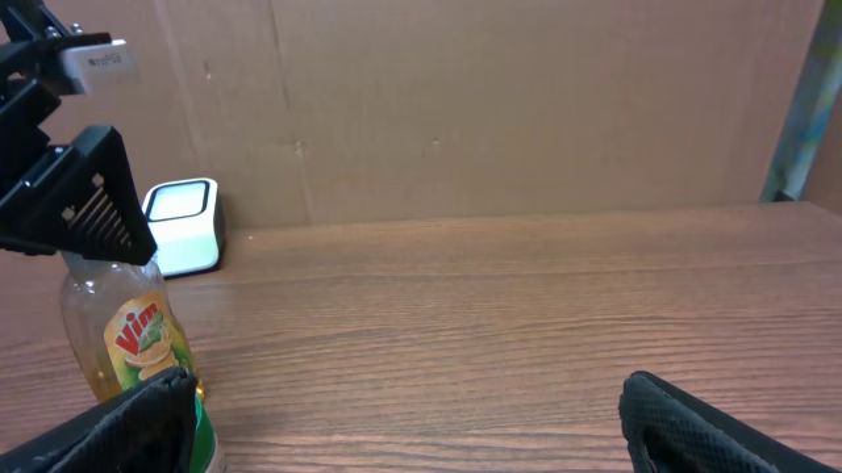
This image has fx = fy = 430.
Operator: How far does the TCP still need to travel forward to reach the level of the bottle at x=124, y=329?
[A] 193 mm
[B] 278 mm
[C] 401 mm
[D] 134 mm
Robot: D
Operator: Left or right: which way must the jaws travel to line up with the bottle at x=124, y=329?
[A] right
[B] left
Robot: B
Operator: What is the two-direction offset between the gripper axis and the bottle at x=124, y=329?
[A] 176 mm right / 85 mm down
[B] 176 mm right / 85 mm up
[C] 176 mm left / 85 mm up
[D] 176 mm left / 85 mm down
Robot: D
